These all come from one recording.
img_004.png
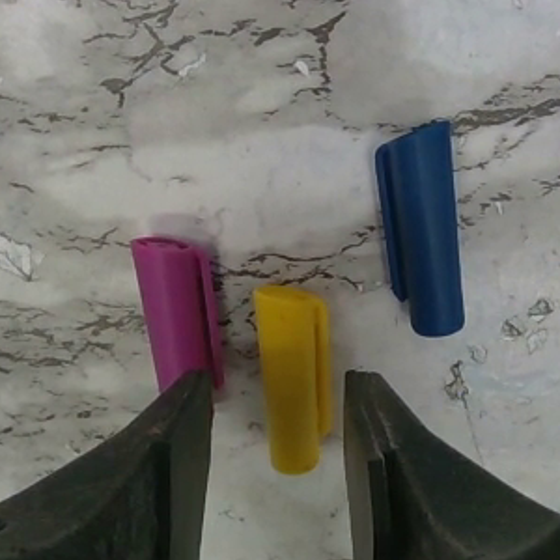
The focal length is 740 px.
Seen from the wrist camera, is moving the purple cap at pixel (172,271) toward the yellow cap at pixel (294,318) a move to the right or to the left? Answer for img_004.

right

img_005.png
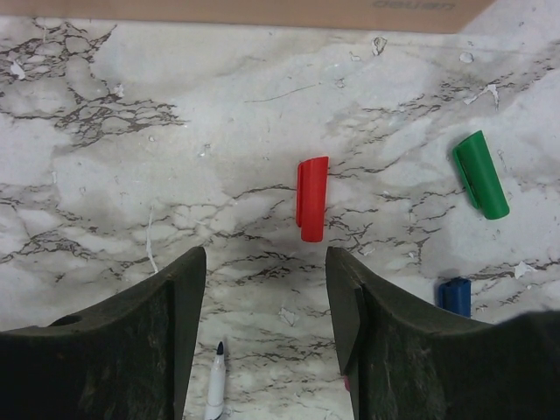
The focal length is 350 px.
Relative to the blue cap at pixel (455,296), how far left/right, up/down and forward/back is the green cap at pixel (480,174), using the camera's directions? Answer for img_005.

0.3 inches to the right, 2.3 inches up and 0.4 inches back

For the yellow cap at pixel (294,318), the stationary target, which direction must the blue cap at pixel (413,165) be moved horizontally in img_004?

left

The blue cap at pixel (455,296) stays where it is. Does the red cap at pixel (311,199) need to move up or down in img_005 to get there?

down

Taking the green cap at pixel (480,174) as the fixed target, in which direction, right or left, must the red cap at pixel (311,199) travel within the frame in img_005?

right

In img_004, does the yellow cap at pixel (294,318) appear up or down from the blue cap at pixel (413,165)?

down

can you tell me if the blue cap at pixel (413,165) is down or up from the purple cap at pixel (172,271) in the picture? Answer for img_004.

up

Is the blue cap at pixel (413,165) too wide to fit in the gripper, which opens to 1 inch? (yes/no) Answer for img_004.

no

